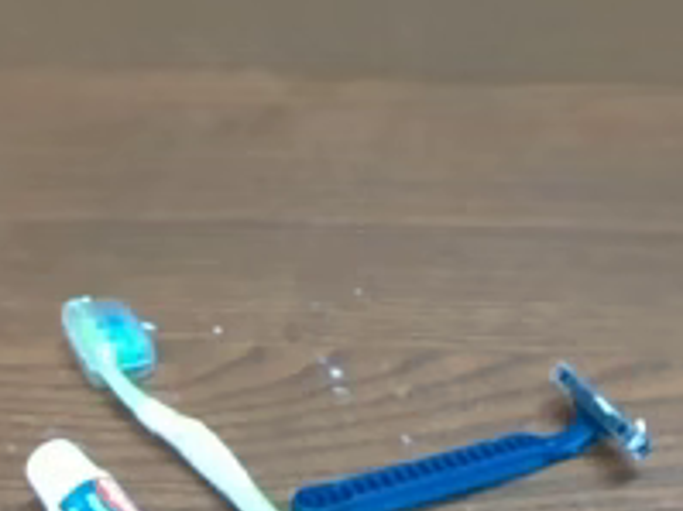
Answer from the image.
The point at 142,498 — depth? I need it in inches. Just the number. 13.4
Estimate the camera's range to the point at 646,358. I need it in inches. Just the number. 15.8
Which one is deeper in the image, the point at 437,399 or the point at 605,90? point at 605,90
